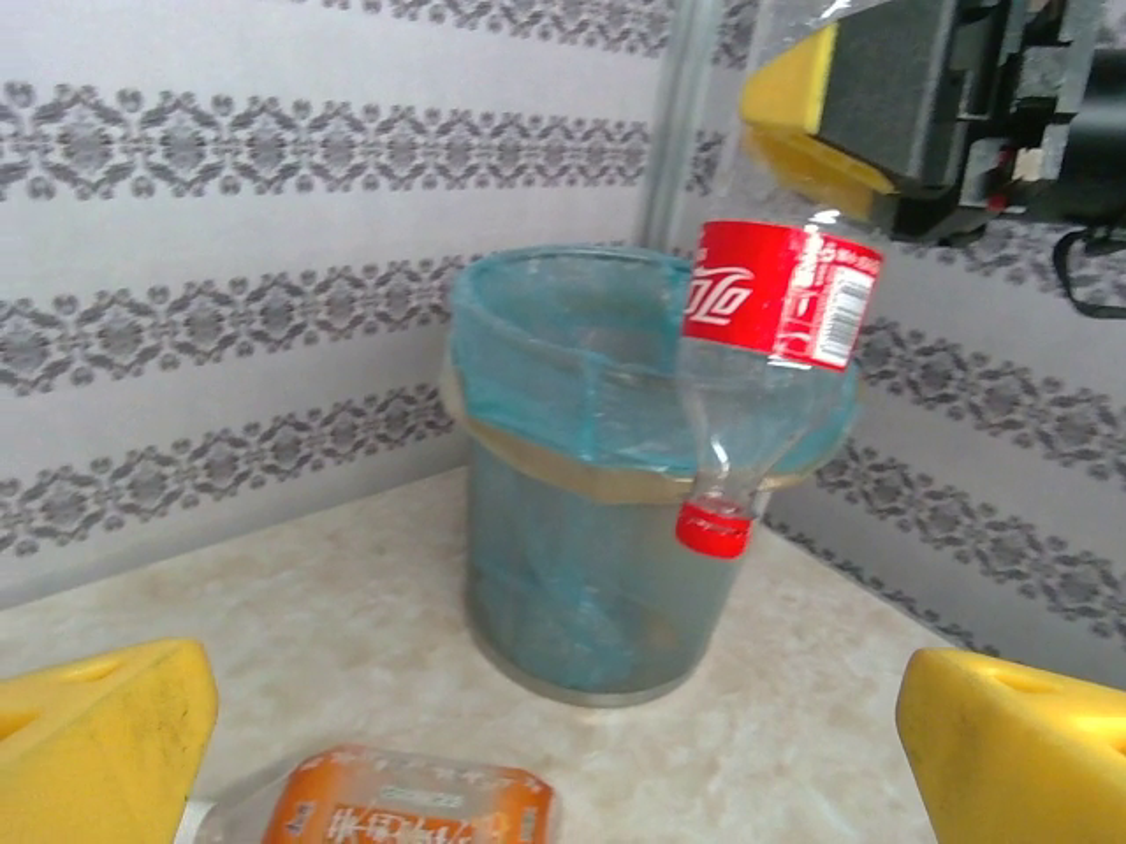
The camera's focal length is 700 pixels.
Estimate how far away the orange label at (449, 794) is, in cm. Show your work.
Actual size ≈ 14.1 cm
Edge pixels: (282, 794), (553, 794)
Size in pixels = 553 - 282 = 271 px
Depth = focal length × actual size / size in pixels = 700 × 14.1 / 271 = 36.4 cm
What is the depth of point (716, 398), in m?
0.27
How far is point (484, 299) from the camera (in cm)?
48.8
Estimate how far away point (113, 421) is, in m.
0.53
